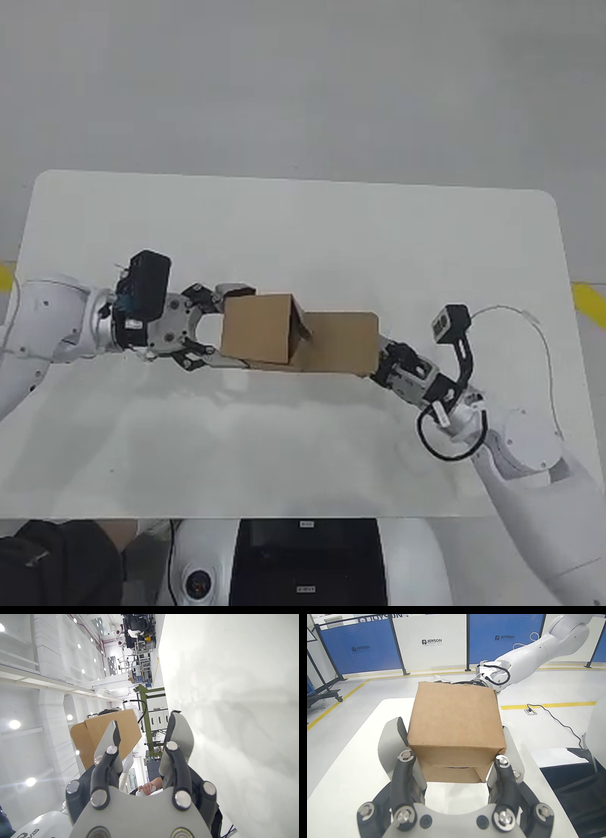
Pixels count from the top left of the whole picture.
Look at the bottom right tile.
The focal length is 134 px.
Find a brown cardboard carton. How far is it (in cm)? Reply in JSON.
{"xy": [452, 704], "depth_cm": 11.8}
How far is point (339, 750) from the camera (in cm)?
126.7
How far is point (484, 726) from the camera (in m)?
0.105
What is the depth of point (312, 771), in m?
1.067
